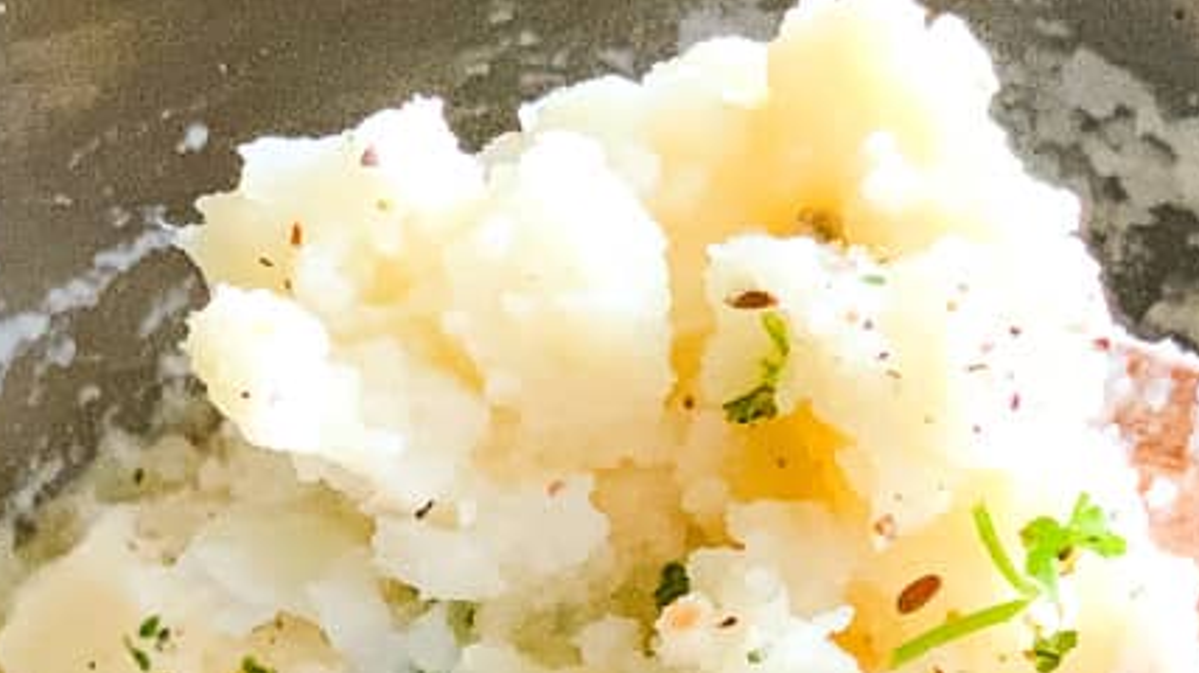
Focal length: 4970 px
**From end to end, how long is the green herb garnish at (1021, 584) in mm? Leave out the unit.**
20

